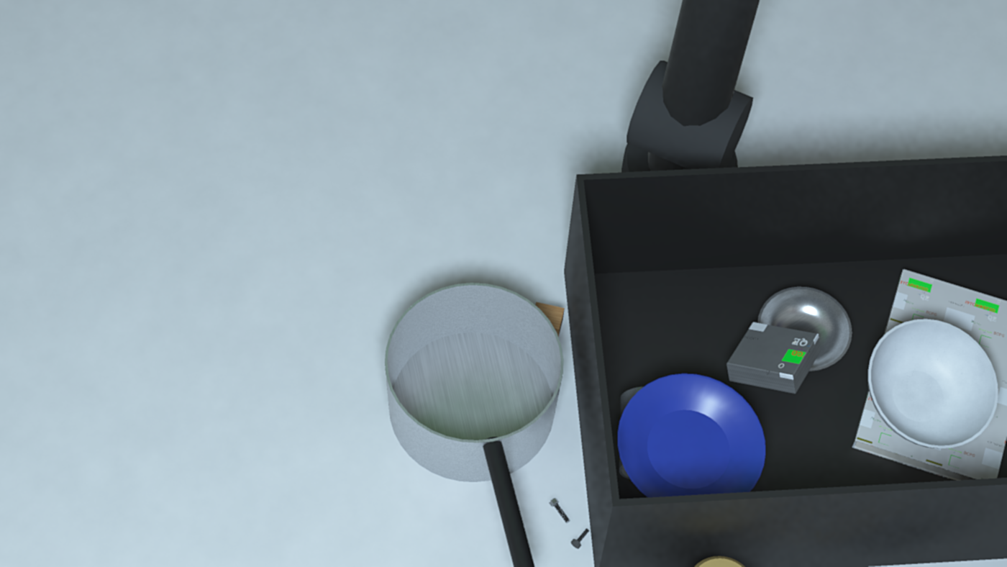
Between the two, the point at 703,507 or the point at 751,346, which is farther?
the point at 751,346

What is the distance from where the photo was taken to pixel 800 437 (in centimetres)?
229.9

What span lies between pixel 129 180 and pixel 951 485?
3.480 ft

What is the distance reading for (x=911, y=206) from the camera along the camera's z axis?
2310 mm

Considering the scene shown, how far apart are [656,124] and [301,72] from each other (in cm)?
49.2

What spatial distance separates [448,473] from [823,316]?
49.5 centimetres

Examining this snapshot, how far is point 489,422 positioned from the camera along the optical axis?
7.524ft

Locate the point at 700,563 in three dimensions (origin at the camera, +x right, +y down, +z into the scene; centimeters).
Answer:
(21.0, 29.9, 210.6)

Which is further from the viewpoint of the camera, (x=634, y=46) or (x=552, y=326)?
(x=634, y=46)

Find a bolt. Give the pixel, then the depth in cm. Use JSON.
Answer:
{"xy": [581, 537], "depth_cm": 222.4}

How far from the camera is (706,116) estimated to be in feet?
7.531

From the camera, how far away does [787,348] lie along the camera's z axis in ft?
7.436

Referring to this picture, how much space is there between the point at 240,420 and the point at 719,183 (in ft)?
2.016

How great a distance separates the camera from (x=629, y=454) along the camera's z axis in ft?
7.159

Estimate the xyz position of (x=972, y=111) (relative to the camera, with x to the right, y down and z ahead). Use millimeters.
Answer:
(602, -221, 2536)

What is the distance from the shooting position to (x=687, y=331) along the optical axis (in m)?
2.362

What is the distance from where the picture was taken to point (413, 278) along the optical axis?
2387 mm

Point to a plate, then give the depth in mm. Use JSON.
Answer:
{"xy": [690, 438], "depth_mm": 2212}
